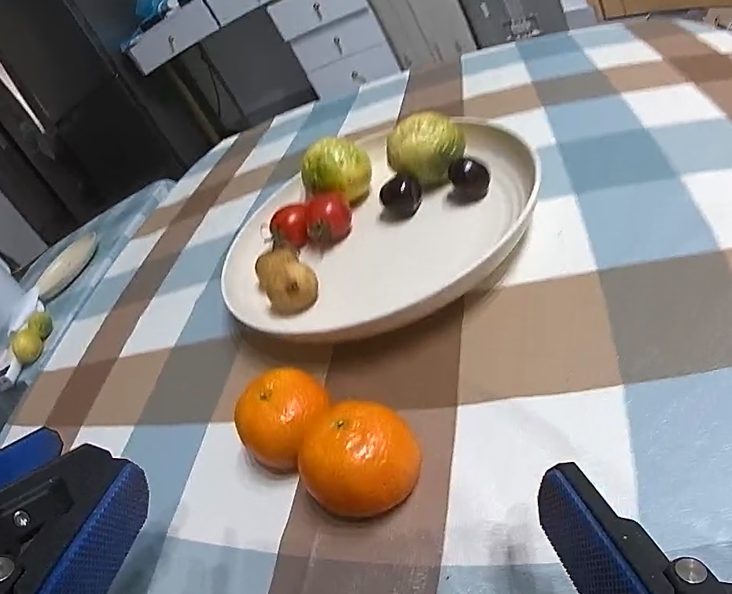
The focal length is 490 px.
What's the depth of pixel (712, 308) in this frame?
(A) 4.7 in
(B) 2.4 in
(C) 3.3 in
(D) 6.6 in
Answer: D
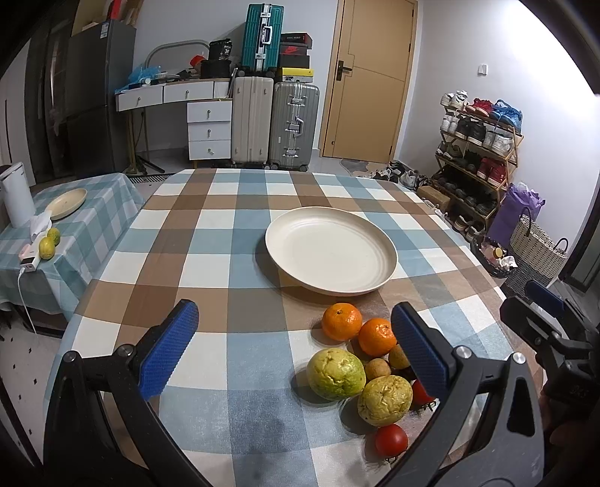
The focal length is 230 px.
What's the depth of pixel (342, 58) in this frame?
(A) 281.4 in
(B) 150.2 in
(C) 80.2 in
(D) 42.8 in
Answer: C
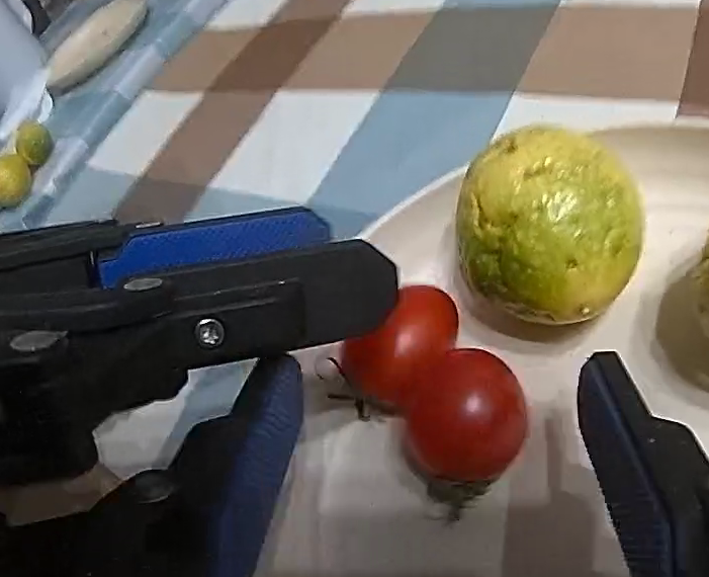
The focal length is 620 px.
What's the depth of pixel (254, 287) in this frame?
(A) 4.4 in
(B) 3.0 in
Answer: A
